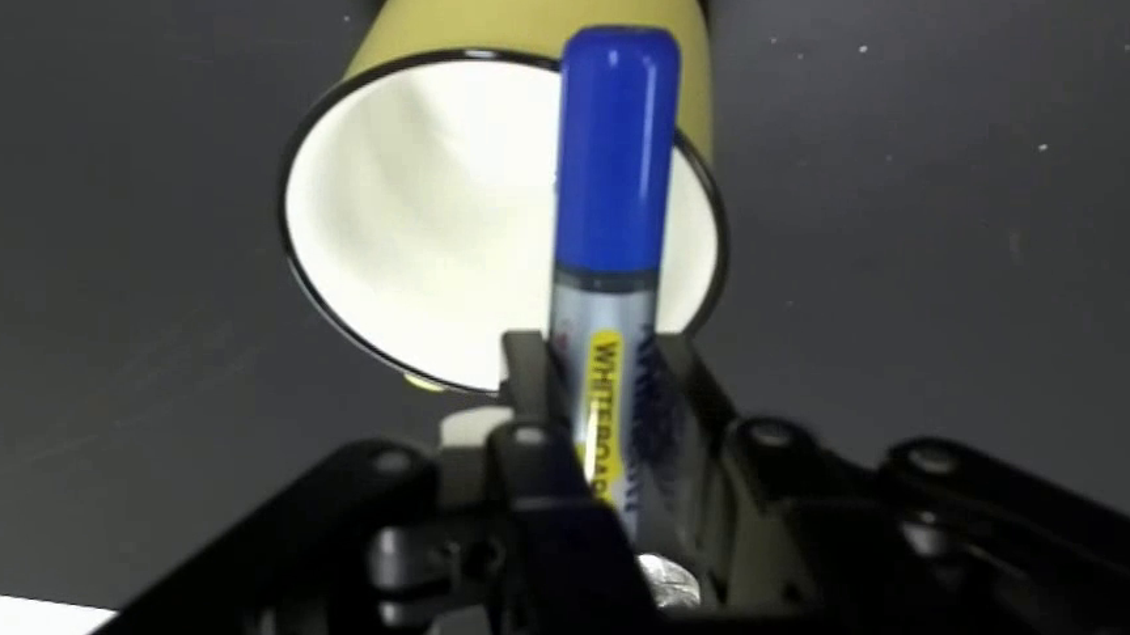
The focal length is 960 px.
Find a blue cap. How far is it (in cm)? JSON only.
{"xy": [617, 59], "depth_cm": 13.7}
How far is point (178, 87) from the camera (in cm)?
29.7
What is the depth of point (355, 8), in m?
0.266
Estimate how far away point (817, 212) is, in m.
0.281
